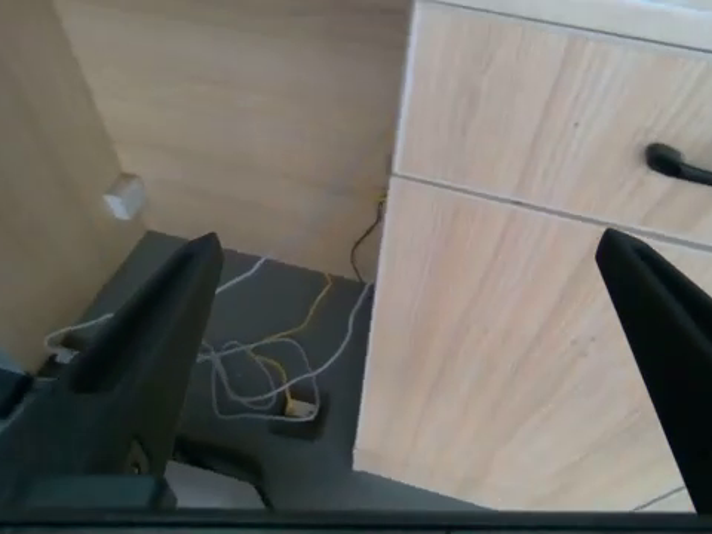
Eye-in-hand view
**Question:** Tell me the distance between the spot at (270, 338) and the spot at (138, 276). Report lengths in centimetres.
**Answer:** 39.7 centimetres

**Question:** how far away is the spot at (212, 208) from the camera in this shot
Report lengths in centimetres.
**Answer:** Around 130.2 centimetres.

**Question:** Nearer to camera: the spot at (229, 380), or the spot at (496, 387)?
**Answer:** The spot at (496, 387), I think.

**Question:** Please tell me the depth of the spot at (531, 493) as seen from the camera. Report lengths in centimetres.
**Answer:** About 89.0 centimetres from the camera.

